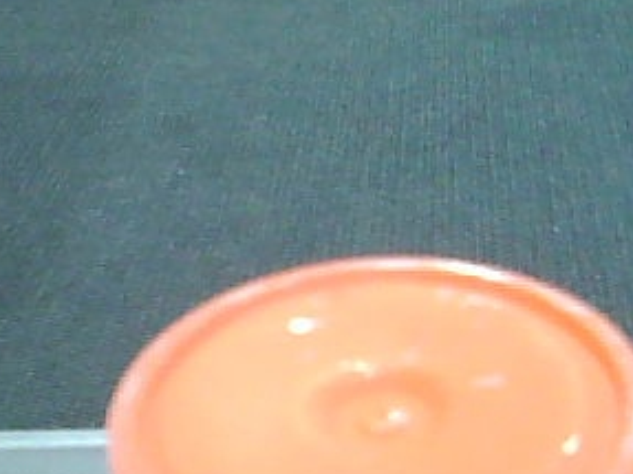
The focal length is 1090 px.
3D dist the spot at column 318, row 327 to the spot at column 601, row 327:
0.023 m
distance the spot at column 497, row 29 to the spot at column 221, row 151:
0.108 m
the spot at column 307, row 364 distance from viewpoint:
0.087 m
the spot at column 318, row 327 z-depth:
0.091 m
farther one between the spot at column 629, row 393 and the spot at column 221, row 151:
The spot at column 221, row 151
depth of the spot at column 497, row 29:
0.352 m
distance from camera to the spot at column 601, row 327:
0.087 m
